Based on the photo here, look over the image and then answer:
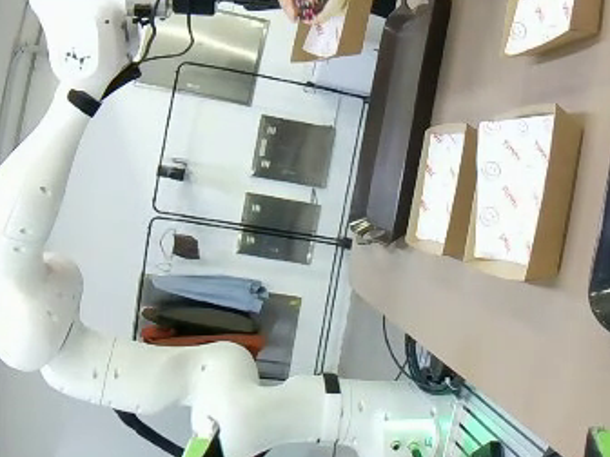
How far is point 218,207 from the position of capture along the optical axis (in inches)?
171.89

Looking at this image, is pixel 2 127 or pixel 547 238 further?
pixel 2 127

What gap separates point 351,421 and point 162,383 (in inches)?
11.74

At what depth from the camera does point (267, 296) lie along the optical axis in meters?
4.450

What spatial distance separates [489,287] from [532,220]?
0.121m

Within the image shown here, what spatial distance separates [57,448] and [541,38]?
14.582ft

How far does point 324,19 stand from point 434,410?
0.623 m

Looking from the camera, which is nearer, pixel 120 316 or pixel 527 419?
pixel 527 419

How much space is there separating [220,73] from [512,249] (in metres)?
3.976

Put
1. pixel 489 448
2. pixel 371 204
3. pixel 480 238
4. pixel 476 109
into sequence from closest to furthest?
pixel 480 238, pixel 476 109, pixel 489 448, pixel 371 204

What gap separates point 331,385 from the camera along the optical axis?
1.032 metres

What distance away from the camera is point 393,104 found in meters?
1.055

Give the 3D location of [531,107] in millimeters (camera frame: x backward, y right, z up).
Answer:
(-528, 188, 104)

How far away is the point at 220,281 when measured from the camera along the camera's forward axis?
4.333m

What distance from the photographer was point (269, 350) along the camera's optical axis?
445.8cm

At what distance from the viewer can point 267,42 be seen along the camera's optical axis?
432.1 centimetres

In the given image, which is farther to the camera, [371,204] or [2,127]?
[2,127]

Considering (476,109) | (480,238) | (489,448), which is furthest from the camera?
(489,448)

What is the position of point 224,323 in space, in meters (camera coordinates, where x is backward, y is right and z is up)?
(-4.303, -0.540, -0.621)

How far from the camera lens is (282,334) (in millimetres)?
4467

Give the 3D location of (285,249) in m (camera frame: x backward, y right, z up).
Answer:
(-4.447, -0.132, -0.139)

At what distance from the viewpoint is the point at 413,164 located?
2.884 feet

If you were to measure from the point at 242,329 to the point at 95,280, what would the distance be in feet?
3.395
